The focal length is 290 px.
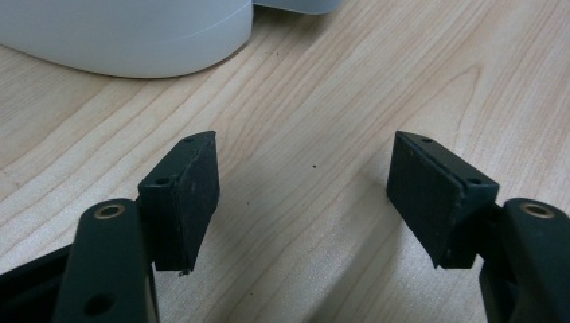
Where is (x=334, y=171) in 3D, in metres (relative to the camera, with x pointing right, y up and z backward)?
(0.019, -0.004, -0.112)

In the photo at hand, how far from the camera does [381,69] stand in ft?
0.440

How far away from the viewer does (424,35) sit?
0.473ft

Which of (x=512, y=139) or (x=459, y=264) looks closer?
(x=459, y=264)

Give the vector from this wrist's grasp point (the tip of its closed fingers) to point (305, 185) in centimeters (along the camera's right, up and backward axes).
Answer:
(0.3, -1.3, -0.1)

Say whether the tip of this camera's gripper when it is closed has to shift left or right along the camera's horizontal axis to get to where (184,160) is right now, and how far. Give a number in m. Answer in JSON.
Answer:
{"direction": "left", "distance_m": 0.031}

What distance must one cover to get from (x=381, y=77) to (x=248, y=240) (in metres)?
0.092

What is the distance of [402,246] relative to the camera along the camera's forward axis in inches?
3.91

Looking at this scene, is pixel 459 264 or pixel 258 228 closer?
pixel 459 264

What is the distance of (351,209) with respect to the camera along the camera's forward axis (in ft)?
0.345

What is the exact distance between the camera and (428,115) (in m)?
0.123

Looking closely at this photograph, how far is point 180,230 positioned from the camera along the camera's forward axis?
0.229ft

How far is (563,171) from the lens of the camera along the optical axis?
11.2cm

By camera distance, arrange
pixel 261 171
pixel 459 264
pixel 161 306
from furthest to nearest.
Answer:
pixel 261 171, pixel 161 306, pixel 459 264

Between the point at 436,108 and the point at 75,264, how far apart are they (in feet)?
0.435

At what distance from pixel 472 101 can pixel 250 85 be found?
0.320ft

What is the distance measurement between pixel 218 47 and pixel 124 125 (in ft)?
0.166

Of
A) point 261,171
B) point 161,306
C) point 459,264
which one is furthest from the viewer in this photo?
point 261,171

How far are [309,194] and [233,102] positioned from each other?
52 millimetres

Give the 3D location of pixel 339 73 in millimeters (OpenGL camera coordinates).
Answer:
(25, 40, -133)

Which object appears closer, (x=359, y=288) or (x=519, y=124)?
(x=359, y=288)

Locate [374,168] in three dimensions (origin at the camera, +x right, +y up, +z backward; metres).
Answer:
(0.034, -0.003, -0.112)

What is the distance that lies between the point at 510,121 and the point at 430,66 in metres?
0.041

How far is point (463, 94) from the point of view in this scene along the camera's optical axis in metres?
0.128

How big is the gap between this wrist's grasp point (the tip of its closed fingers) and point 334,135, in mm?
20

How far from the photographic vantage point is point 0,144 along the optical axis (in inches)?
4.53

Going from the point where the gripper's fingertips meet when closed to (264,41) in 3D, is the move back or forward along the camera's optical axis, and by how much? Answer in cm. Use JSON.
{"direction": "forward", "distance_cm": 3.3}
